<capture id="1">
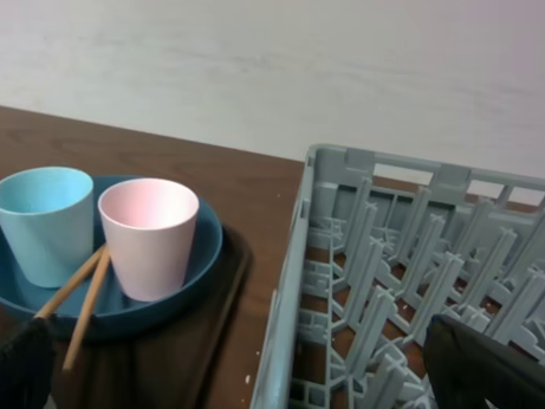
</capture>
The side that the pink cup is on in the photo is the left.
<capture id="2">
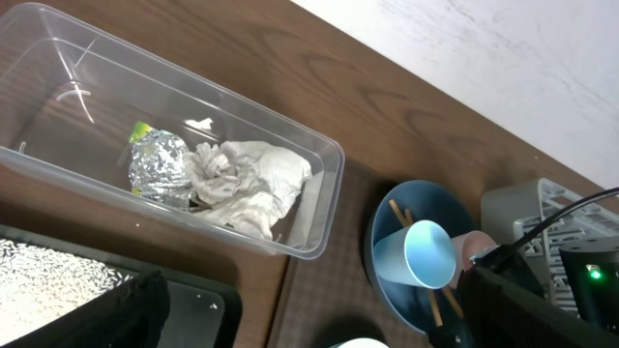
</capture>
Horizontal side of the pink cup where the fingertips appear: left
